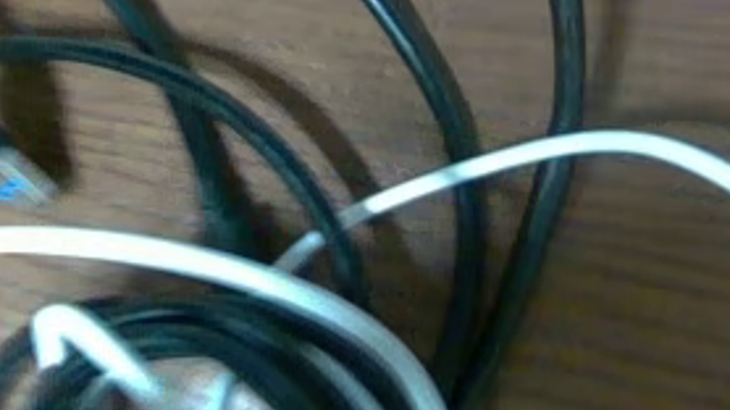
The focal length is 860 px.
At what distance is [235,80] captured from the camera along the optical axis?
158 millimetres

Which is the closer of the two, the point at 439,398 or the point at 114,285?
the point at 439,398

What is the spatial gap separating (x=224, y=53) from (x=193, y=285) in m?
0.044

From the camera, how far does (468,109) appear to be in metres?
0.148

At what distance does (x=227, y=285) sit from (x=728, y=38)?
88 mm

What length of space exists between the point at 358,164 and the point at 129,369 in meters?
0.053

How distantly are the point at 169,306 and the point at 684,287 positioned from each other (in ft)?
0.266

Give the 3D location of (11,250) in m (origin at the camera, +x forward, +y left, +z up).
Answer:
(0.162, 0.070, -0.009)

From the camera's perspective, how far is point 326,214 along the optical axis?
14.7 cm

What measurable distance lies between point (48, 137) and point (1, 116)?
1.3cm

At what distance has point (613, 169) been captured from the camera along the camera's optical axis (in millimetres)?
143

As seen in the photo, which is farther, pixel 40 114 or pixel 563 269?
pixel 40 114

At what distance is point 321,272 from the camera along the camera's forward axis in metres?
0.149

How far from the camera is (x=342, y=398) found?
0.132m

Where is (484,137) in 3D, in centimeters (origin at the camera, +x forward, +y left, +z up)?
(14.7, -1.9, 1.1)

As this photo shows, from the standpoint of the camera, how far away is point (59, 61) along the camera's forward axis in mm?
166

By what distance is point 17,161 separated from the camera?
0.155 meters

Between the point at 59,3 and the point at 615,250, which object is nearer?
the point at 615,250

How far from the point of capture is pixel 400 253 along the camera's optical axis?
14.7cm

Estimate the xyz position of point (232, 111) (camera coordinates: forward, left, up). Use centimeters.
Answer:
(15.3, 2.4, 1.7)
